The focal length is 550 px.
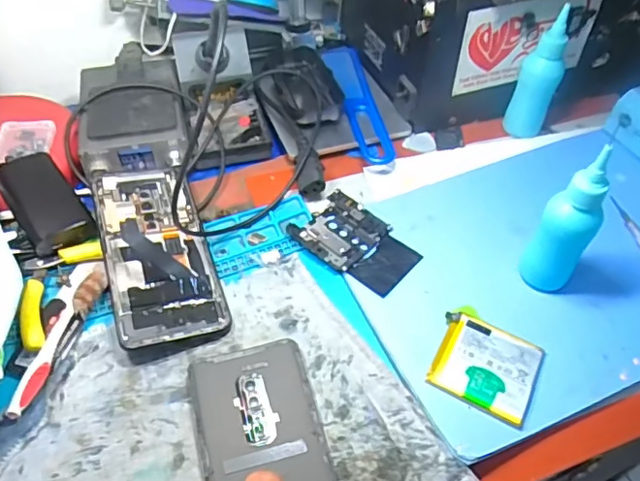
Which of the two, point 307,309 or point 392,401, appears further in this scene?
point 307,309

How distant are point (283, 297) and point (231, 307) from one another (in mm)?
38

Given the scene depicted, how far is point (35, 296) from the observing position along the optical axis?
0.38 metres

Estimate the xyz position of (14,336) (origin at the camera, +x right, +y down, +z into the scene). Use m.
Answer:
(-0.201, 0.063, 0.360)

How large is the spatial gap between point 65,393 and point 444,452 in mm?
235

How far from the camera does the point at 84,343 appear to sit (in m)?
0.37

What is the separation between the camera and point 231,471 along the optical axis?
316 mm

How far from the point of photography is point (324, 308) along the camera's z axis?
385 millimetres

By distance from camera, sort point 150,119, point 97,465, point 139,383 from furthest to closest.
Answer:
point 150,119, point 139,383, point 97,465

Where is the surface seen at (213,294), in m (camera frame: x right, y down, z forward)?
(-0.075, 0.038, 0.385)

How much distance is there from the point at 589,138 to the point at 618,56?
0.270 ft

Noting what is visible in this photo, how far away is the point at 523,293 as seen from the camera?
1.303 feet

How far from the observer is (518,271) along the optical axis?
0.41m

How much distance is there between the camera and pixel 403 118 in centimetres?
51.3

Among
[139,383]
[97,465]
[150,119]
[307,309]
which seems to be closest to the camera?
[97,465]

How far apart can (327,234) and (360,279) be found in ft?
0.15

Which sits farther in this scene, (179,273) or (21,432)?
(179,273)

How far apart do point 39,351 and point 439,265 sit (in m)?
0.28

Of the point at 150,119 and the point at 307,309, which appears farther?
the point at 150,119

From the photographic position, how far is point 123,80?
1.661 ft

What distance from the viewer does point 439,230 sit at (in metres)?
0.43

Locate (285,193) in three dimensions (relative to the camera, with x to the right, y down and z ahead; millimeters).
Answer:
(-28, -38, 448)

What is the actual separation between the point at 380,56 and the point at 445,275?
0.825ft
